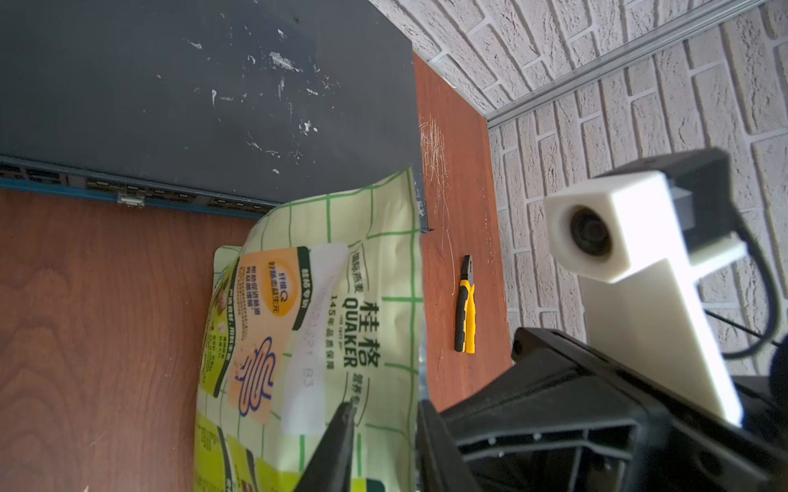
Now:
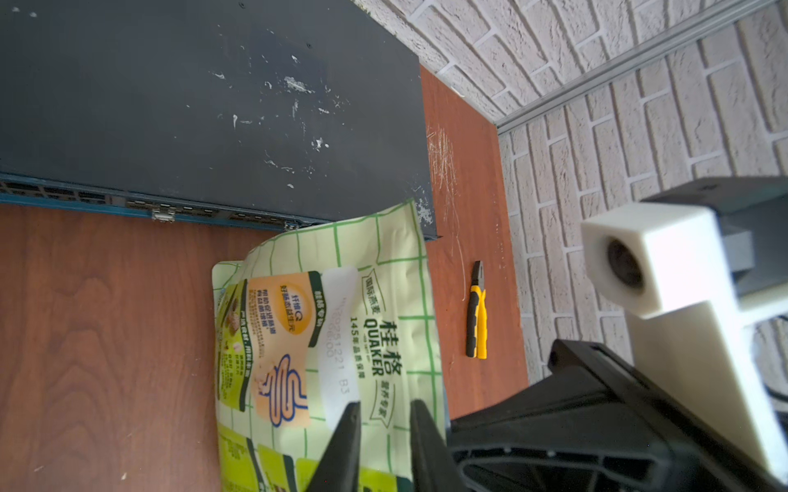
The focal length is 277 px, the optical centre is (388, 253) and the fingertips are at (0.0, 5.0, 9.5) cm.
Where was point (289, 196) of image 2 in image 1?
[274, 182]
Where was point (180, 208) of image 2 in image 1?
[151, 192]
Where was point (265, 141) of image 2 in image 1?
[248, 121]
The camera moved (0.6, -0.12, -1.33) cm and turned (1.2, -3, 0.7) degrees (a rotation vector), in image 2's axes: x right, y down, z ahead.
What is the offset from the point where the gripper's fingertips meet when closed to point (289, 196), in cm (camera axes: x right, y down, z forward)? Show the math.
Same point in image 1: (274, 182)
Lens distortion: small
Corrected for the turn = (274, 182) rotated by (-1.2, 3, -0.7) degrees = (290, 191)
Shift in y = 191 − 196 = -5 px, too small to triangulate
Estimated depth ≈ 26.1 cm
Right of the camera ≈ -9.3 cm
Down from the camera ≈ -5.0 cm
Offset = (right, down, depth) − fingertips = (-9.3, -5.0, 26.1) − (0.0, 5.0, 9.5) = (-9.3, -10.0, 16.6) cm
Between the fingers? no
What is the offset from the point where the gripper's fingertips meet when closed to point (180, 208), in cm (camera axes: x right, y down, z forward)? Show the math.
Same point in image 1: (151, 192)
Lens distortion: small
Corrected for the turn = (151, 192) rotated by (-1.2, 3, -0.7) degrees = (175, 203)
Shift in x = 175 − 180 = -5 px, too small to triangulate
Estimated depth ≈ 21.5 cm
Right of the camera ≈ -16.2 cm
Down from the camera ≈ -3.3 cm
Offset = (right, down, depth) − fingertips = (-16.2, -3.3, 21.5) − (0.0, 5.0, 9.5) = (-16.2, -8.3, 12.0) cm
Between the fingers? no
